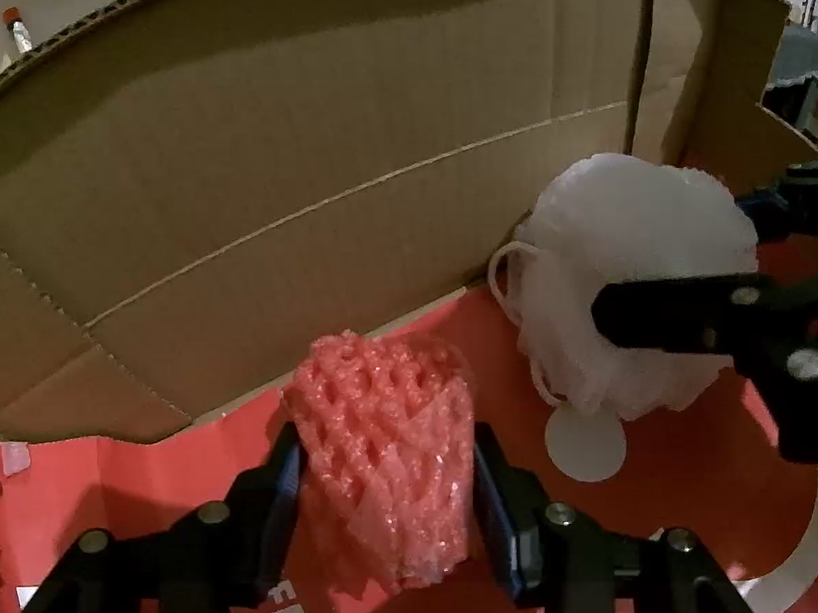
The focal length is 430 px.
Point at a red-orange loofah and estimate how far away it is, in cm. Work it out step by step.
Pixel: (382, 412)
Opposite edges: (308, 469), (472, 446)
Size in the image = √((472 − 308)² + (469 − 446)²) = 166 px
Physical size ≈ 3.8 cm
Distance = focal length × physical size / size in the image = 430 × 3.8 / 166 = 9.8 cm
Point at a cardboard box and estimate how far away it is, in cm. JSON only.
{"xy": [298, 138], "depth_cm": 9.6}
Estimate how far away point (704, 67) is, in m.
0.13
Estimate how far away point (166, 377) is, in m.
0.13
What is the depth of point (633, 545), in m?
0.07
